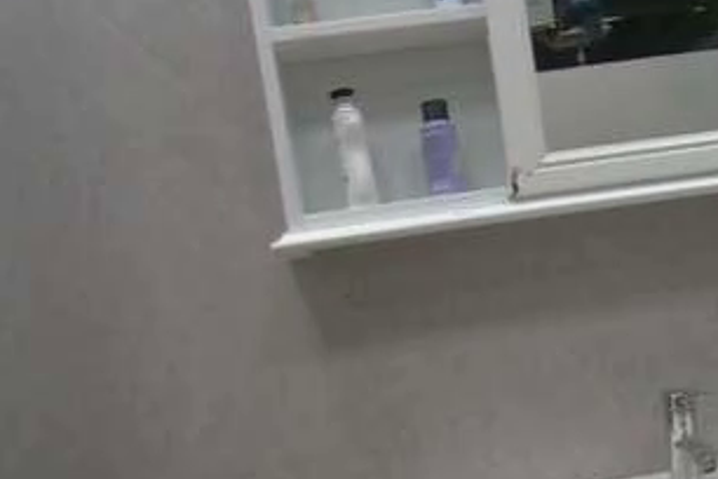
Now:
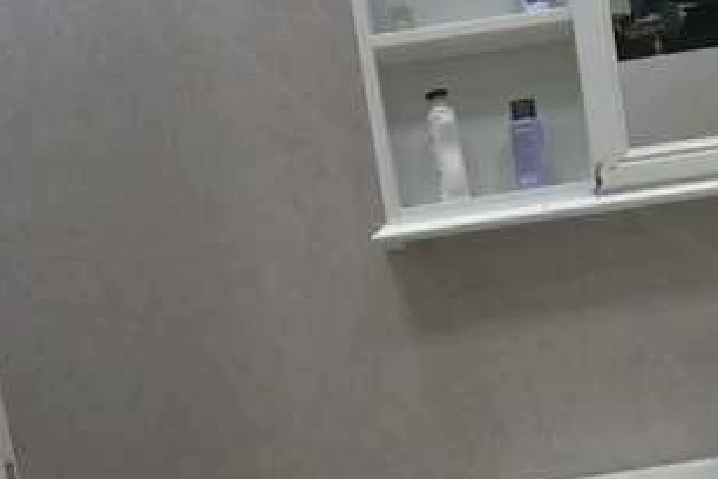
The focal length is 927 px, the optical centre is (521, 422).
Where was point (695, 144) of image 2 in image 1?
[615, 149]
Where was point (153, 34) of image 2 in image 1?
[29, 22]
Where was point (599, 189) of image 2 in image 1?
[516, 195]
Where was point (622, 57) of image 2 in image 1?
[544, 65]
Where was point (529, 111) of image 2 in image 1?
[441, 113]
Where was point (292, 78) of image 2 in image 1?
[184, 74]
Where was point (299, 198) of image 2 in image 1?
[193, 203]
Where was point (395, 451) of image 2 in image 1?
[300, 475]
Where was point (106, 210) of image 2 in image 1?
out of view
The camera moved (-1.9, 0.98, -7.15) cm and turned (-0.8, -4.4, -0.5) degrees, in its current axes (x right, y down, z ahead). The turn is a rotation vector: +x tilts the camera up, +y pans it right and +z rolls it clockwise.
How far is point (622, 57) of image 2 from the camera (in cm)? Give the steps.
In image 1: (544, 65)
Lens distortion: small
With the camera's turn undone = (544, 65) rotated by (0.8, 4.4, 0.5) degrees = (619, 49)
Disparity in y = 49 − 57 = -8 px, too small to triangulate
Estimated depth ≈ 118.5 cm
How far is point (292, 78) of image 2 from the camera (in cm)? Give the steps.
In image 1: (184, 74)
Lens distortion: small
With the camera's turn undone = (184, 74) rotated by (0.8, 4.4, 0.5) degrees = (264, 65)
Disparity in x = 264 − 292 = -28 px
Pixels from centre = 264 − 521 = -257 px
Depth = (focal length × move right − pixels from centre × move ahead) ÷ disparity = (927 × (-1.9) − (-257) × (-7.15)) ÷ (-28) = (-1761.3 − 1837.55) ÷ (-28) = -3598.85 ÷ (-28) = 128.5 cm
